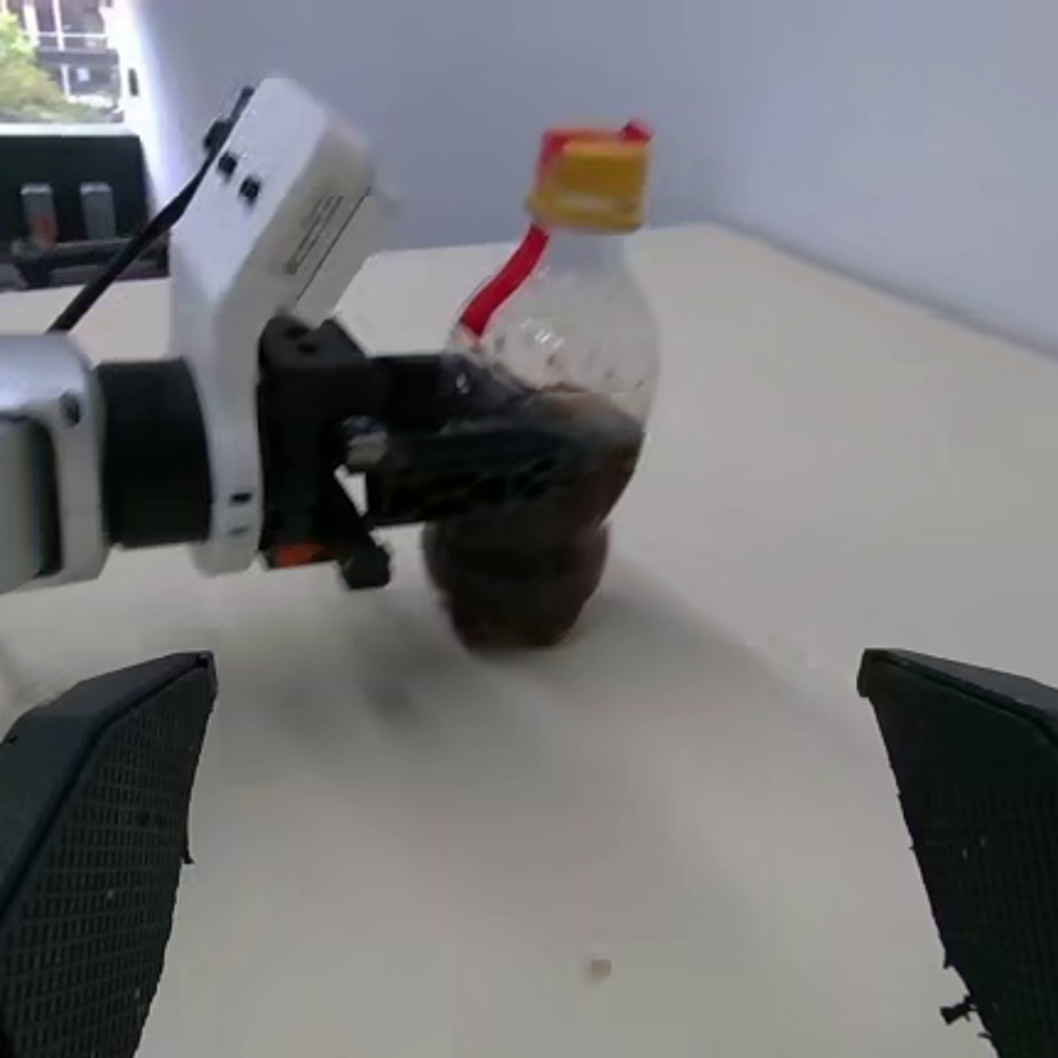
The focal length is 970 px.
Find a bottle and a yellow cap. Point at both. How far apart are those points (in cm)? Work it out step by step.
Bottle: at (560, 320), depth ≈ 26.7 cm
Yellow cap: at (592, 170), depth ≈ 24.6 cm
Offset across the image ≈ 3.3 cm
Depth offset = 26.7 - 24.6 = 2.1 cm
Distance = √(offset across the image² + depth offset²) = √(3.3² + 2.1²) = 3.9 cm
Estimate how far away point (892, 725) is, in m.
0.098
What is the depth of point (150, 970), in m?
0.083
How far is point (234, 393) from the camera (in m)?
0.230
